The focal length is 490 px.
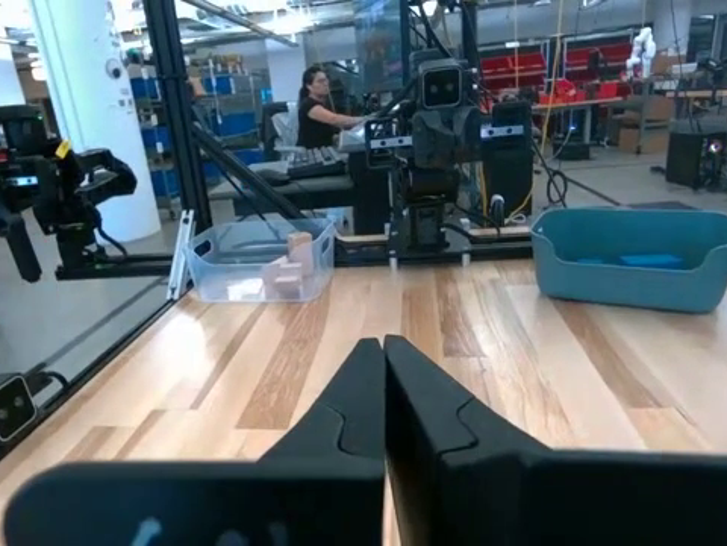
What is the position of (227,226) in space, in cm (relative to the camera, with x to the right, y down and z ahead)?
(-22.0, -7.4, 78.4)

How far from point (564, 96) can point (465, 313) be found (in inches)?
174.25

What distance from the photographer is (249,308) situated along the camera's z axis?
65.5 centimetres

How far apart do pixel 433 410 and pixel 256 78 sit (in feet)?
15.567

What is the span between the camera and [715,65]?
13.907ft

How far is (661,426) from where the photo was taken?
0.375 meters

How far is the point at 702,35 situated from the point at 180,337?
508.6cm

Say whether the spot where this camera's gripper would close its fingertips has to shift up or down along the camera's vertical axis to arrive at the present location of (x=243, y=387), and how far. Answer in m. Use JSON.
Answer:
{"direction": "down", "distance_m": 0.090}

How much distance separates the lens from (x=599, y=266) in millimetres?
562

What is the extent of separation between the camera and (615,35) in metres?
4.277

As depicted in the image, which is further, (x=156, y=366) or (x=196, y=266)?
(x=196, y=266)

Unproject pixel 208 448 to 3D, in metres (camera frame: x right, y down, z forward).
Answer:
(-0.123, 0.139, 0.380)

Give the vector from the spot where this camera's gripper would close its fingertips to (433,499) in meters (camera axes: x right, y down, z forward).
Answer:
(0.007, 0.011, -0.042)

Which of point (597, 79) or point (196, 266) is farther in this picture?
point (597, 79)

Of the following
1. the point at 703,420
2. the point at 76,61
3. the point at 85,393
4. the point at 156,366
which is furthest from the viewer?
the point at 76,61

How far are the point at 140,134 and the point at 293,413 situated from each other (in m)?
4.630

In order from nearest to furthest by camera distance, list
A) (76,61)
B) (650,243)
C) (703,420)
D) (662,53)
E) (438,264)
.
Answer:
(703,420), (650,243), (438,264), (76,61), (662,53)

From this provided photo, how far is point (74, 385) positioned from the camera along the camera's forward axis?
48.2 centimetres

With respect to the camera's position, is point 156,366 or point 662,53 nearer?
point 156,366

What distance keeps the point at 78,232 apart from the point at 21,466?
54.2 cm

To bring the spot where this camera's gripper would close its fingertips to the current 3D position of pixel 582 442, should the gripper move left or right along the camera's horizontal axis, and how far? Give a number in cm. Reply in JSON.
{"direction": "right", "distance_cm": 15.4}

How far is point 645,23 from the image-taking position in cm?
422.7

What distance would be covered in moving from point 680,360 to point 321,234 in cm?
44.2

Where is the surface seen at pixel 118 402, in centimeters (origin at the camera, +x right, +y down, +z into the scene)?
(-23.4, 12.4, 45.1)

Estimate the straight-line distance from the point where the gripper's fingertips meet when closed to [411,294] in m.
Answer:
0.550

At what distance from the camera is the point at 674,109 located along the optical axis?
14.726ft

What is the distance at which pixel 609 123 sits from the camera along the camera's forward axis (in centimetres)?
465.3
